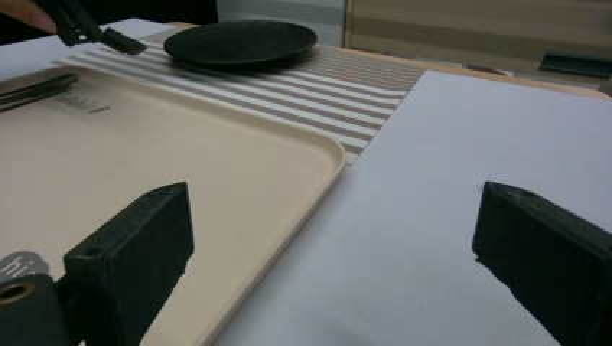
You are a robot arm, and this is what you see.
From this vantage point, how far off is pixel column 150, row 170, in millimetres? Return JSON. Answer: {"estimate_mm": 229}
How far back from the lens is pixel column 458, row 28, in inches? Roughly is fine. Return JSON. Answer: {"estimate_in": 49}
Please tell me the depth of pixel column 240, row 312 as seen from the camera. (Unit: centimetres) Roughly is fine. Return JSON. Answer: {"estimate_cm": 15}
